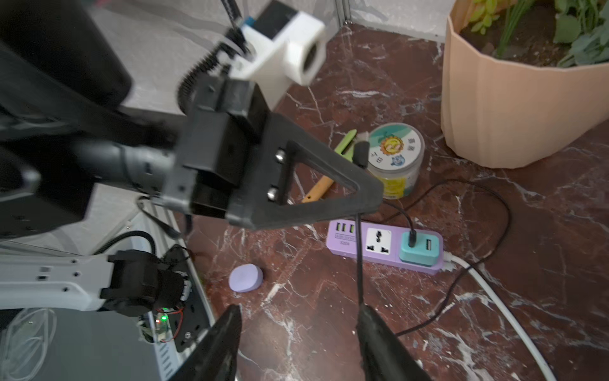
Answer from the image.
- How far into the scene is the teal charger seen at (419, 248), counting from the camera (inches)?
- About 10.0 inches from the camera.
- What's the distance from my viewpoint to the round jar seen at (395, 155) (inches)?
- Close to 12.0 inches.
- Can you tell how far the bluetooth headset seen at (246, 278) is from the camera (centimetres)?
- The bluetooth headset seen at (246, 278) sits about 37.6 centimetres away.
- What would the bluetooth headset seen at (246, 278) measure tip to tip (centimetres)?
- It measures roughly 6.5 centimetres.
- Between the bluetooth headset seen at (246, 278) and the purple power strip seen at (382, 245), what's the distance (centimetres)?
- I get 23.4 centimetres.
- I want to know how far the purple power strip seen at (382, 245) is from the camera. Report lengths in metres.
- The camera is 0.315 metres from the purple power strip seen at (382, 245).
